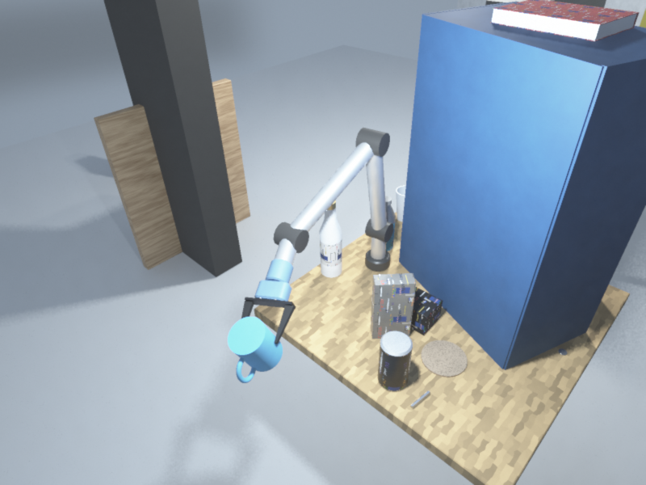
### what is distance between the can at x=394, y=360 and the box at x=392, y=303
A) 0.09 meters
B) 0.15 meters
B

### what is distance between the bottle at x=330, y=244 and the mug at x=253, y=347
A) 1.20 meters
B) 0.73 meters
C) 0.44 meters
C

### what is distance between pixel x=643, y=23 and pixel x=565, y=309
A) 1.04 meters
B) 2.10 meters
B

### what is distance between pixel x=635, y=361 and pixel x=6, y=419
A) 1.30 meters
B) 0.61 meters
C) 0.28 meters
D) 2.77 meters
D

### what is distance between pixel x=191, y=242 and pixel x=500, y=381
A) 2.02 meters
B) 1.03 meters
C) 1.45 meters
A

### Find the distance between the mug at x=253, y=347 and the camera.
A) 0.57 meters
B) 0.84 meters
B

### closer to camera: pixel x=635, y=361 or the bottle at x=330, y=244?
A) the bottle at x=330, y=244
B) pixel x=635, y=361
A

